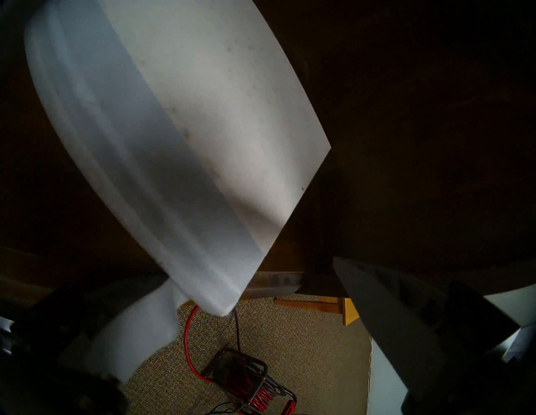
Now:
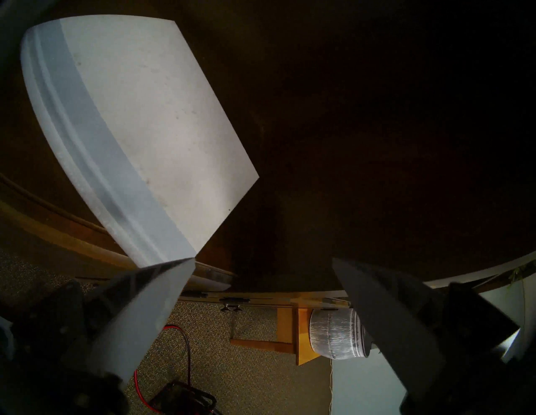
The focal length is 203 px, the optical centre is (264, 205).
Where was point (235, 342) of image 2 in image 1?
[279, 302]
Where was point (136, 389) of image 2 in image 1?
[187, 362]
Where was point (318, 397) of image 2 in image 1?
[359, 348]
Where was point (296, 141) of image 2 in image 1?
[364, 74]
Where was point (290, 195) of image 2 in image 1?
[372, 152]
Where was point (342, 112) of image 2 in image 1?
[422, 33]
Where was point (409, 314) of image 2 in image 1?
on the gripper
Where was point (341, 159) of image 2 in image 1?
[443, 96]
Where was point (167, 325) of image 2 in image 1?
hidden
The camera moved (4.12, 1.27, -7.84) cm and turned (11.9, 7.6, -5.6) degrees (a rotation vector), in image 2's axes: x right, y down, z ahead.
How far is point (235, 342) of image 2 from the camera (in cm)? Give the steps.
Match in image 1: (279, 302)
Lens distortion: too large to triangulate
Estimated depth ≈ 113.0 cm
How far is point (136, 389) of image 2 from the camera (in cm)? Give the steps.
Match in image 1: (187, 362)
Lens distortion: too large to triangulate
Estimated depth ≈ 64.3 cm
